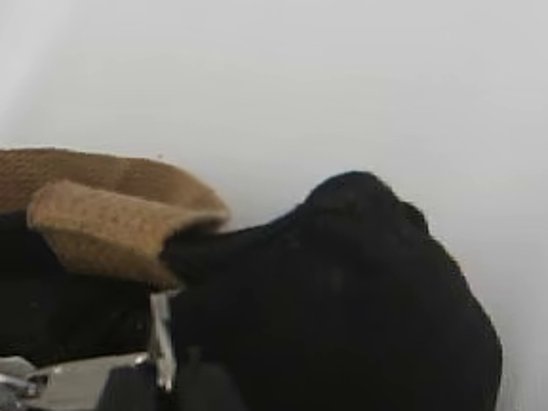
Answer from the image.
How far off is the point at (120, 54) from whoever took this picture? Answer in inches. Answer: 15.7 in
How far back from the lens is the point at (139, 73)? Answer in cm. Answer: 39.2 cm
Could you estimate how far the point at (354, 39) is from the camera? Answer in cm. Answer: 35.8 cm
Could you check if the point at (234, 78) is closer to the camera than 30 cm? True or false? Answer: false
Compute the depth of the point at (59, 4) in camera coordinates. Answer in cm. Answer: 41.5 cm
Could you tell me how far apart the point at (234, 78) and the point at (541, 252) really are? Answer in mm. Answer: 135 mm
